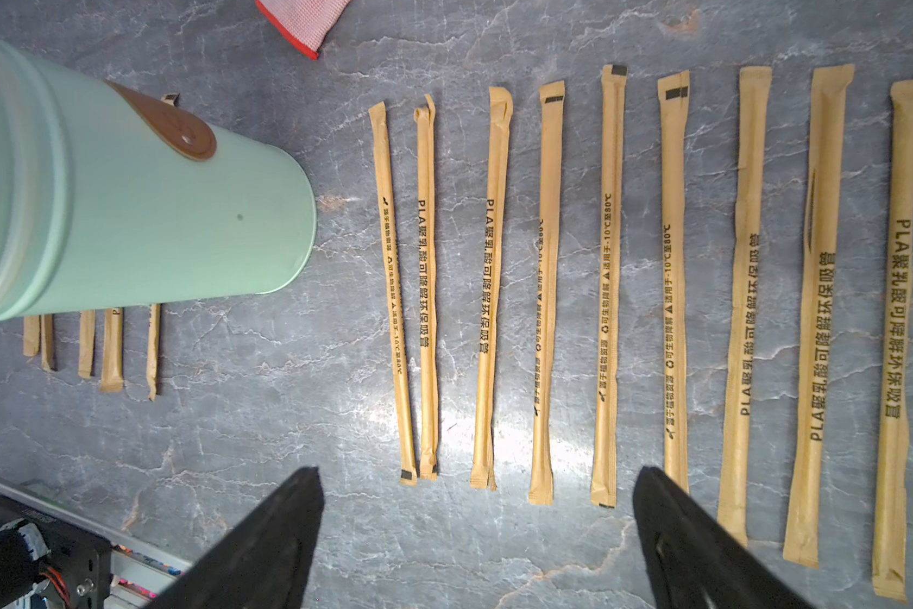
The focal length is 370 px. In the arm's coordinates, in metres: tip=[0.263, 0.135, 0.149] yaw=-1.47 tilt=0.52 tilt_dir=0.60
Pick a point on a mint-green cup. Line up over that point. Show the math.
Mint-green cup: at (136, 209)
Spot straight below the gripper: (532, 370)
Error right in the image ≈ -0.159 m
Error up in the image ≈ 0.077 m
Image right, in the arm's axes = (cos(yaw), sin(yaw)) = (cos(-1.47), sin(-1.47)) = (0.101, -0.995)
Image up, in the arm's axes = (-sin(yaw), cos(yaw)) = (0.995, 0.101)
Move = error right × image right + error up × image up = -0.159 × (0.101, -0.995) + 0.077 × (0.995, 0.101) = (0.061, 0.166) m
Target = tip + move = (0.263, 0.135) + (0.061, 0.166) = (0.324, 0.301) m
Distance to move = √(0.061² + 0.166²) = 0.177 m
Lined up to begin with (within 0.02 m)? 0.177 ≥ 0.02, so no
